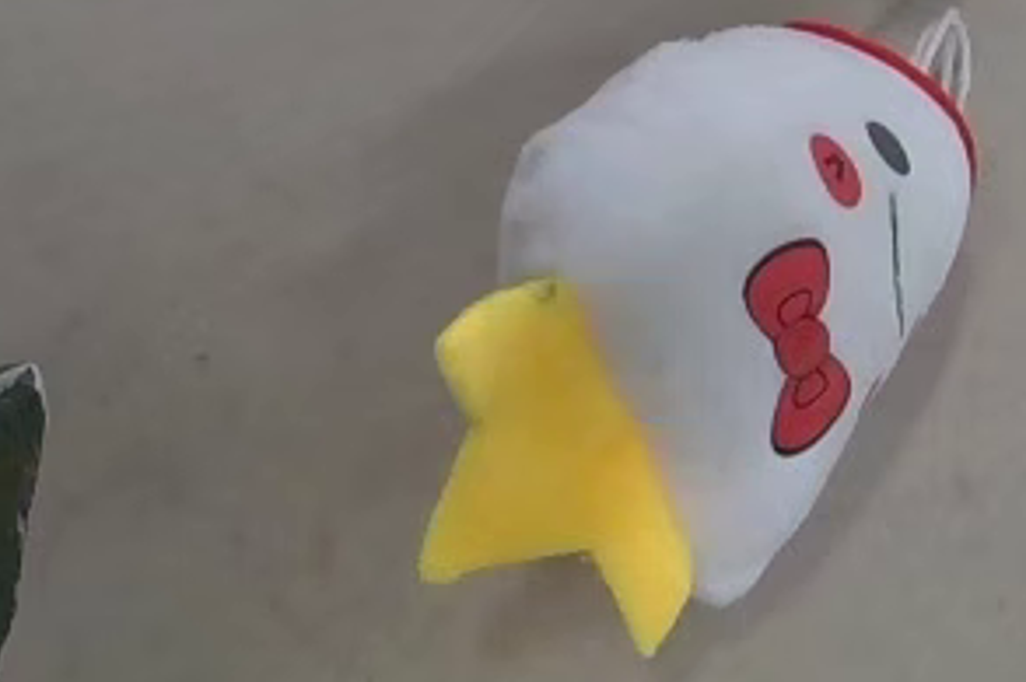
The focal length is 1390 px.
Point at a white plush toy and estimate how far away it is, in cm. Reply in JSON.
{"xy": [730, 239], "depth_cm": 16.6}
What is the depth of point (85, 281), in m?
0.198
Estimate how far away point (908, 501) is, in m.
0.194
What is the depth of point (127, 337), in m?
0.194
